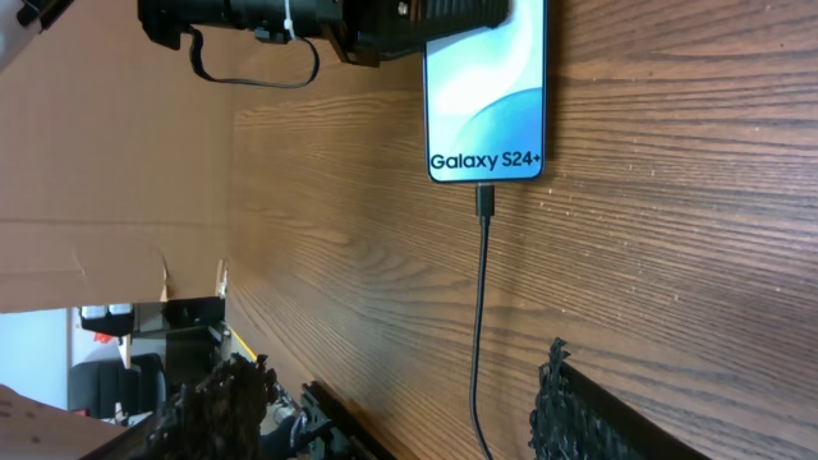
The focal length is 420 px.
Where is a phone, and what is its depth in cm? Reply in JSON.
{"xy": [483, 63], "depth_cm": 25.2}
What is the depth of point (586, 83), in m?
0.263
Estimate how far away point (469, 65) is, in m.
0.254
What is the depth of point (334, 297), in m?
0.508
